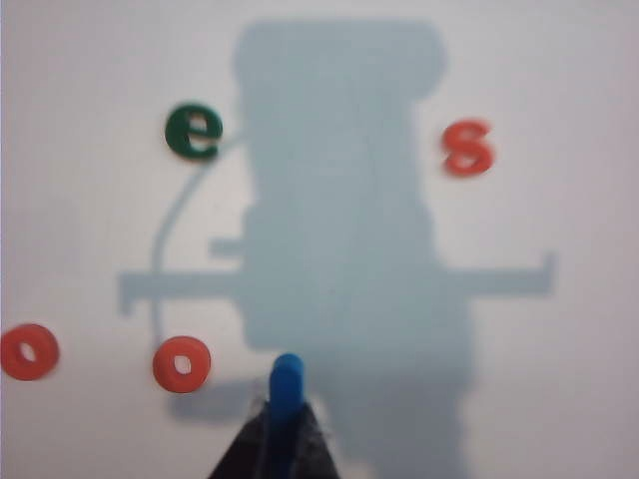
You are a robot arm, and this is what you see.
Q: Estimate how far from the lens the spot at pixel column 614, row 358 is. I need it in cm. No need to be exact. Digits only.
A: 21
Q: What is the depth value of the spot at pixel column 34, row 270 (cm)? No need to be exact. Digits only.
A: 20
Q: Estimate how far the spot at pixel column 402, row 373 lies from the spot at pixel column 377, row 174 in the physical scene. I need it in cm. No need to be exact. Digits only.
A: 9
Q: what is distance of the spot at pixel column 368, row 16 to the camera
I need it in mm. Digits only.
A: 188
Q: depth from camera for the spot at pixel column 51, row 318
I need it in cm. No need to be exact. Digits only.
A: 20
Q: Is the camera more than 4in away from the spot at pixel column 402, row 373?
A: yes
